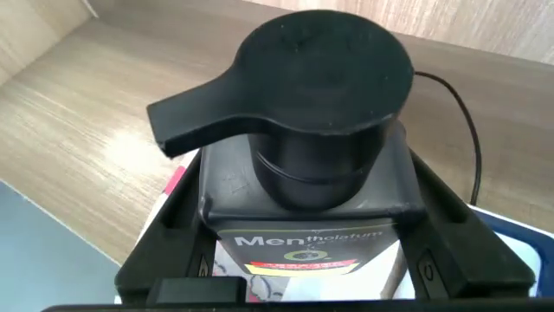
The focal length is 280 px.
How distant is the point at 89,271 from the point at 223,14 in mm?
1030

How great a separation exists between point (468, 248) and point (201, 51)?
0.507 m

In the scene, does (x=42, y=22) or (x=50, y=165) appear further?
(x=42, y=22)

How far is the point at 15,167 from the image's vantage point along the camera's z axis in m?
0.400

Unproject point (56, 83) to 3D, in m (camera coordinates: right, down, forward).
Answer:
(-0.380, -0.123, 0.491)

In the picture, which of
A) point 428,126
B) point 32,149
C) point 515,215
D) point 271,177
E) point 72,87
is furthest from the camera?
point 72,87

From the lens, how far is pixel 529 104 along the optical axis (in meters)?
0.361

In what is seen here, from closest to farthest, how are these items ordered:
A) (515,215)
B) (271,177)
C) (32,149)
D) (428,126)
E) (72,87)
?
(271,177), (515,215), (428,126), (32,149), (72,87)

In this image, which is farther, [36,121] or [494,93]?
[36,121]

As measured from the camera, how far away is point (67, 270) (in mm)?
1045

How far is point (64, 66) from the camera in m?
0.516

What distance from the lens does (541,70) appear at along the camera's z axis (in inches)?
15.32

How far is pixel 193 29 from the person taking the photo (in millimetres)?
542

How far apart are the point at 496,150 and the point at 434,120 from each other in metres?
0.074

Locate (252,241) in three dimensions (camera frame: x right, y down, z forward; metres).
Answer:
(-0.007, 0.026, 0.086)

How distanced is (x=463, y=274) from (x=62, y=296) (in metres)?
1.309

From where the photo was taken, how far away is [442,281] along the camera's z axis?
0.234 feet

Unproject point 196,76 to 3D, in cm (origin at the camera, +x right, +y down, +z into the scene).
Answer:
(-12.9, -12.6, 46.2)

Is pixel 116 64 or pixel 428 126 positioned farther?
pixel 116 64

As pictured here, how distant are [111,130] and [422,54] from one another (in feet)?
1.574

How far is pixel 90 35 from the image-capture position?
563 millimetres

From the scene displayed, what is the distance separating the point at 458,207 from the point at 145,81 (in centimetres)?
48.7

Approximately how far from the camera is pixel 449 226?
0.076 meters
